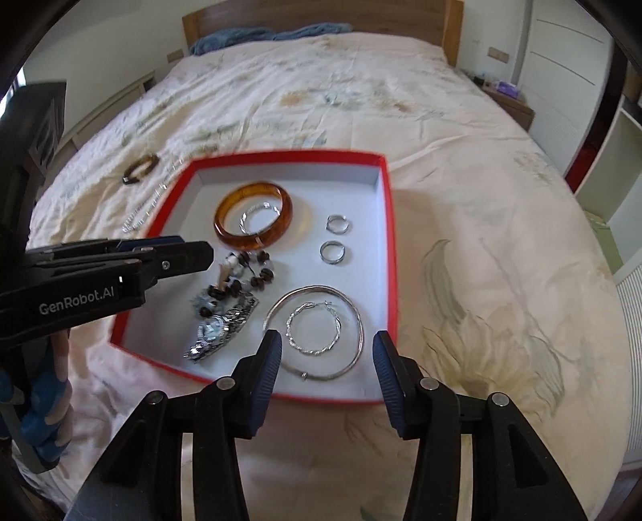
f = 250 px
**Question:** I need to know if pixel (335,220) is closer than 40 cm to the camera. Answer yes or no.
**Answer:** yes

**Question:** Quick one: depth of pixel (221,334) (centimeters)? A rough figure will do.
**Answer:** 17 cm

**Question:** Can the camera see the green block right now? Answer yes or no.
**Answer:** no

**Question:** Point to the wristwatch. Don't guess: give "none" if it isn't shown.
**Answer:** (221,325)

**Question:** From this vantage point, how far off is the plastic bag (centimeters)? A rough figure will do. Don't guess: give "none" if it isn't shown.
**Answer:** none

